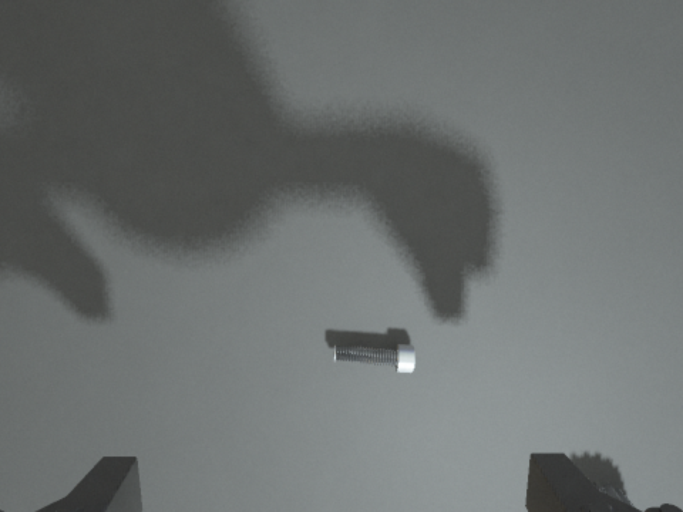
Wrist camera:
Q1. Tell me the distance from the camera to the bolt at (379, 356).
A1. 0.171 m

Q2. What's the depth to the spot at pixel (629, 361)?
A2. 0.179 m

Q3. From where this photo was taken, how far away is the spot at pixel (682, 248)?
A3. 0.169 m

